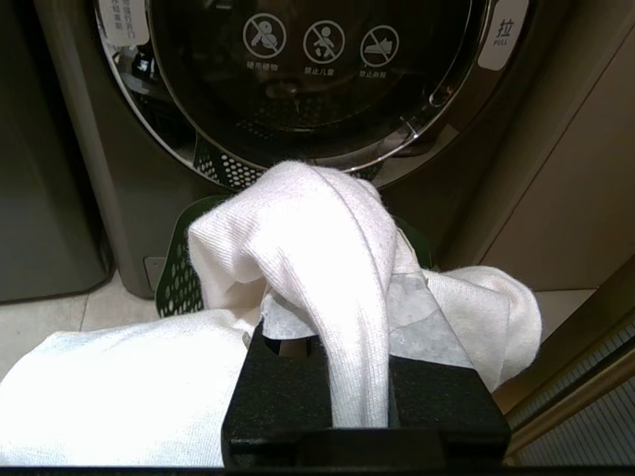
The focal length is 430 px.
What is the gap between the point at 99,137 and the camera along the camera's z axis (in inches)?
23.38

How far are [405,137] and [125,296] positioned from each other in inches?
25.16

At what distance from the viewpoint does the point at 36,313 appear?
2.696ft

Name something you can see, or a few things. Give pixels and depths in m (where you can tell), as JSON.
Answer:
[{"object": "basket", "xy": [175, 278], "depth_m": 0.619}, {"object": "white knitted garment", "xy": [301, 238]}]

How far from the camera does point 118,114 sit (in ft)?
1.865

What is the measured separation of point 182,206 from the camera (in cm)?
69.6

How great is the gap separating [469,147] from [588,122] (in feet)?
0.597

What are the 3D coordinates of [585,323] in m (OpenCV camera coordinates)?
(0.319, 0.102, 0.519)

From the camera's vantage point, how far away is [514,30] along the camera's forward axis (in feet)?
1.865

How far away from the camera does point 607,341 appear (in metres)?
0.499

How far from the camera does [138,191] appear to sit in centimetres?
66.8

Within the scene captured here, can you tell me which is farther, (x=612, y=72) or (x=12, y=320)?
(x=12, y=320)

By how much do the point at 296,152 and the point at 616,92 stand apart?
486 mm

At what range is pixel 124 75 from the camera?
521 millimetres

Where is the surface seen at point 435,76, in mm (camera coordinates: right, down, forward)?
(166, -228, 609)

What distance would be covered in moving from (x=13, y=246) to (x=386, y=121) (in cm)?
65.9

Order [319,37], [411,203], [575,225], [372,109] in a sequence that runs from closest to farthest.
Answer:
1. [319,37]
2. [372,109]
3. [411,203]
4. [575,225]

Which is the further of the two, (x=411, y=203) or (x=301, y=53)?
(x=411, y=203)
